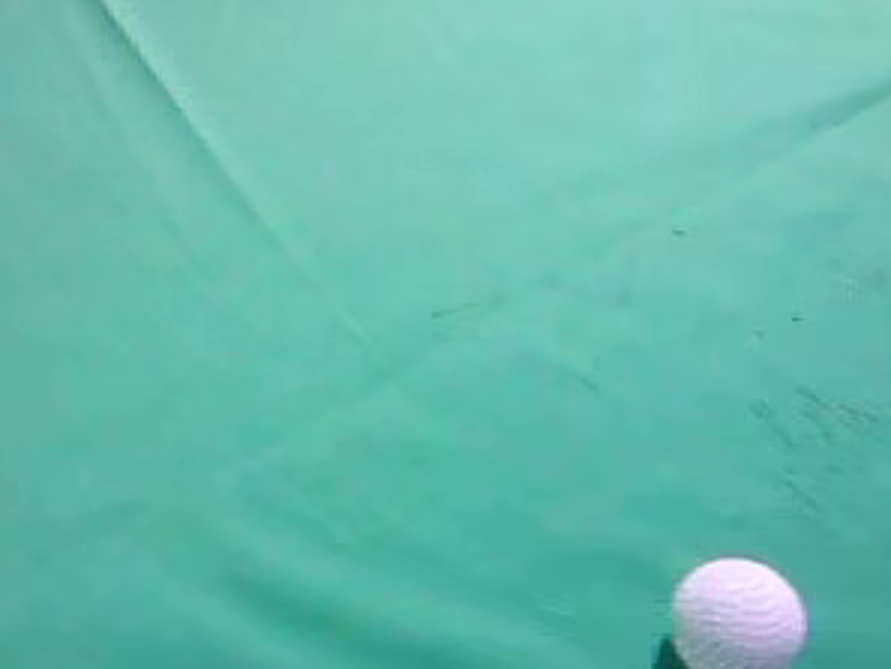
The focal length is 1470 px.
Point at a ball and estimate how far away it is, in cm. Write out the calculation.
Pixel: (739, 613)
Edge pixels: (676, 624), (805, 624)
Apparent size = 805 − 676 = 129 px
Actual size ≈ 3.8 cm
Depth = focal length × actual size / apparent size = 1470 × 3.8 / 129 = 43.3 cm
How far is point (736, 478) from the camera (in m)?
0.506
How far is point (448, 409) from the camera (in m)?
0.497
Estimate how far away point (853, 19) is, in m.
0.616
